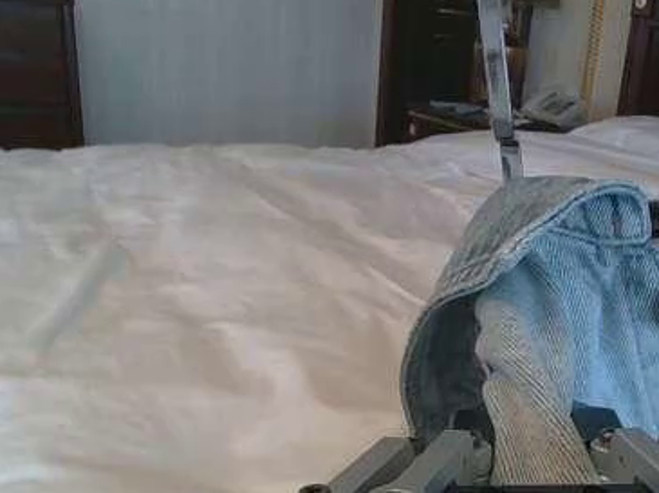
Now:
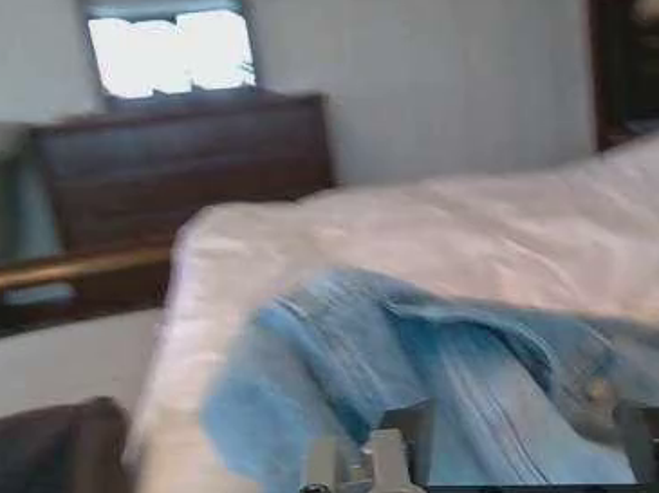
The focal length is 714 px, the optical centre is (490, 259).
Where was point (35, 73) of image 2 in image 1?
out of view
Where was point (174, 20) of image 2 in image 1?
out of view
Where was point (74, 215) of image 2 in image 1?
out of view
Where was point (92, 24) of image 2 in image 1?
out of view
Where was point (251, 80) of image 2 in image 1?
out of view
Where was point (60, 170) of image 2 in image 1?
out of view
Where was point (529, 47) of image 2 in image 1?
out of view
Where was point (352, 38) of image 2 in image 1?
out of view
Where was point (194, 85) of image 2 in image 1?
out of view
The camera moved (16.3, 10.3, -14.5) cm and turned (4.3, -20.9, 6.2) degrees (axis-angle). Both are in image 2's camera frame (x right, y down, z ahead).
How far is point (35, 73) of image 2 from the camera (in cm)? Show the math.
In image 1: out of view, so can't triangulate
Depth by eye ≈ 302.1 cm
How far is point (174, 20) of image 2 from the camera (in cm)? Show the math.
In image 1: out of view, so can't triangulate
Depth by eye ≈ 316.9 cm
